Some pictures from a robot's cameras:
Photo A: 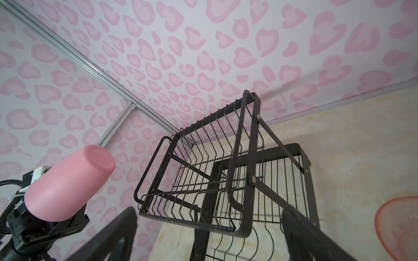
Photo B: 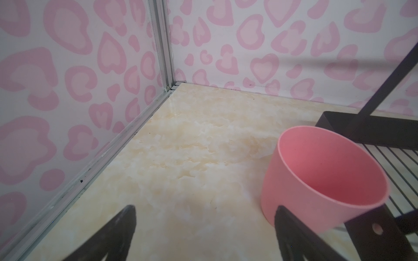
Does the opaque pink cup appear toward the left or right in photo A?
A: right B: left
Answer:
B
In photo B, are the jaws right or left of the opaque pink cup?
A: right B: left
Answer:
B
